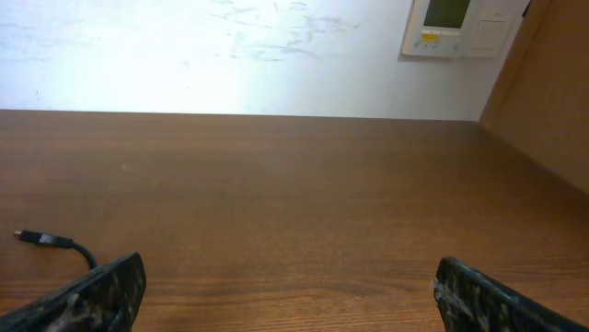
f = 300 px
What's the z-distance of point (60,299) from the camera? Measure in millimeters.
Around 64 millimeters.
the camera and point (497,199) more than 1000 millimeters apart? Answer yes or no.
No.
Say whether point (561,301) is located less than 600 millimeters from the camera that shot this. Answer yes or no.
Yes.
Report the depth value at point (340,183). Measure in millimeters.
Around 442 millimeters.
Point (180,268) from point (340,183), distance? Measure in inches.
Around 10 inches.
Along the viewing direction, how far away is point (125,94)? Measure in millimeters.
Around 566 millimeters.
